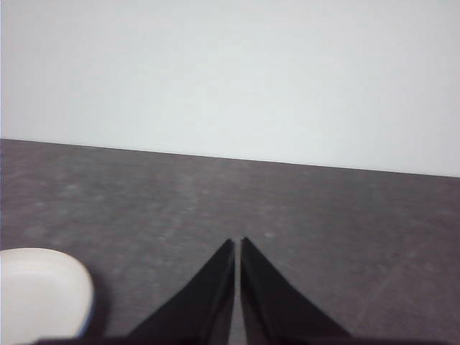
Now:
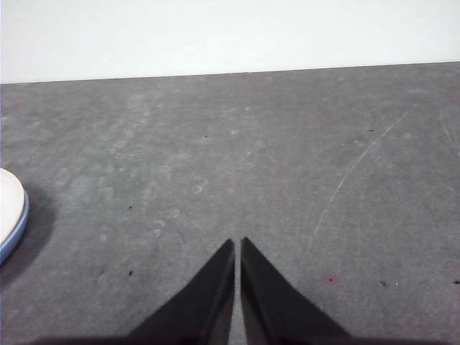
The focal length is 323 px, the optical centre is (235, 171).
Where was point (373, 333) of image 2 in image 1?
out of view
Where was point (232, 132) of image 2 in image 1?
[267, 235]
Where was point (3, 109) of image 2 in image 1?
[73, 176]
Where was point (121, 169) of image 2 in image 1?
[167, 263]
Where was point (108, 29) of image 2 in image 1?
[171, 115]
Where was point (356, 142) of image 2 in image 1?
[380, 268]
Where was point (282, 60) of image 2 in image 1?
[320, 157]
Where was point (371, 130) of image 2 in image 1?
[396, 255]
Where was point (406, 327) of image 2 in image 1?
out of view
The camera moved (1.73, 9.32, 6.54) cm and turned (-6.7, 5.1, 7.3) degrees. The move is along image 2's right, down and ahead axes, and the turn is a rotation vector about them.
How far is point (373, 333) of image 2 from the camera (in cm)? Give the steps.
In image 1: out of view, so can't triangulate
Estimated depth: about 21.2 cm
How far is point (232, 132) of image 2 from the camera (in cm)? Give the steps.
In image 1: (267, 235)
Lens distortion: small
Corrected for the turn = (267, 235) rotated by (6.7, -5.1, -7.3) degrees = (243, 194)
Parallax in y = 194 - 132 = 62 px
Pixels from centre = 194 - 171 = 23 px
Depth = (focal length * move down - pixels from centre * move ahead) / parallax = (323 * 9.32 - 23 * 6.54) / 62 = (3010.36 - 150.42) / 62 = 2859.94 / 62 = 46.1 cm
